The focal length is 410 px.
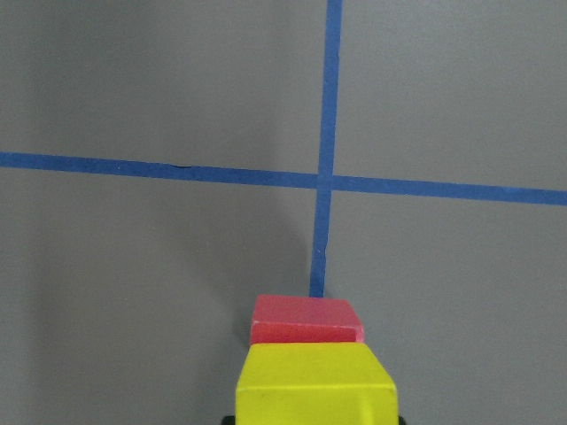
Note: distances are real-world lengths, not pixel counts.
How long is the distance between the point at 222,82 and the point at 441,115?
146 millimetres

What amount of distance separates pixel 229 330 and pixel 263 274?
1.77 inches

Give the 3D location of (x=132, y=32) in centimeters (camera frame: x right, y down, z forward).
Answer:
(-9.8, -11.8, 26.6)

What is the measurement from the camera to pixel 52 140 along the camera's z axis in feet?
0.885

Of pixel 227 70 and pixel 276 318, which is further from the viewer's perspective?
pixel 227 70

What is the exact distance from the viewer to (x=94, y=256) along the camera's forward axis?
27.4 centimetres

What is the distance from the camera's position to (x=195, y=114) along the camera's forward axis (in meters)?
0.270

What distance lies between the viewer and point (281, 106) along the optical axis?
10.66 inches

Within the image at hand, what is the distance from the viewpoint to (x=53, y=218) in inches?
10.73

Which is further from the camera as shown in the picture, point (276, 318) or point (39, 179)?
point (39, 179)

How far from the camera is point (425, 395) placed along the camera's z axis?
28.3cm

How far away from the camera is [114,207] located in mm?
273

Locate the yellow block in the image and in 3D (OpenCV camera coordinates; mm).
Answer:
(315, 386), at (11, 61, 146)

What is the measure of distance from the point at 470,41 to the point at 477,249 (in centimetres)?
13.8

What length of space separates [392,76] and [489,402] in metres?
0.233

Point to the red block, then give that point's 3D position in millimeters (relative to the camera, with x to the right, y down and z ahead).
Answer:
[306, 320], at (11, 52, 201)

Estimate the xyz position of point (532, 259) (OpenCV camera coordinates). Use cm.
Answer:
(17.0, 3.1, 27.9)

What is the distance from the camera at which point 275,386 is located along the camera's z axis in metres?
0.146
